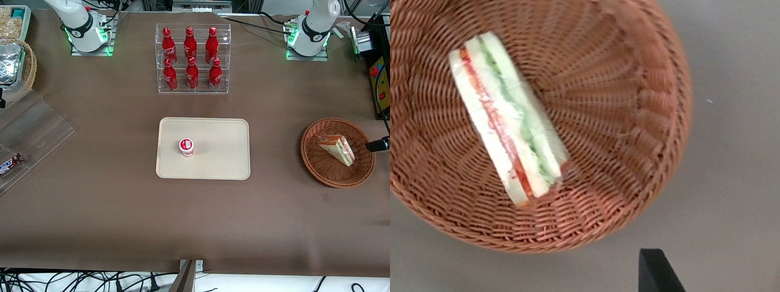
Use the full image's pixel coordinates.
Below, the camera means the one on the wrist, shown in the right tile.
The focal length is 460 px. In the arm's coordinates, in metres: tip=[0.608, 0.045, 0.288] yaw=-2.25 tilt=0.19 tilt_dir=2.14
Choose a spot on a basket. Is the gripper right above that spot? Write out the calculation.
Basket: at (394, 23)
Where the gripper would land: (537, 42)
Gap right in the image ≈ -0.120 m
Gap up in the image ≈ 0.025 m
Image right, in the arm's axes = (cos(yaw), sin(yaw)) = (cos(-2.25), sin(-2.25)) = (-0.628, -0.778)
Image up, in the arm's axes = (-sin(yaw), cos(yaw)) = (0.778, -0.628)
Move = gap right * image right + gap up * image up = -0.120 * (-0.628, -0.778) + 0.025 * (0.778, -0.628) = (0.095, 0.078) m
Goal = tip + move = (0.608, 0.045) + (0.095, 0.078) = (0.703, 0.123) m
Length of the move = sqrt(0.095^2 + 0.078^2) = 0.123 m
Lined up (within 0.02 m)? 0.123 >= 0.02, so no
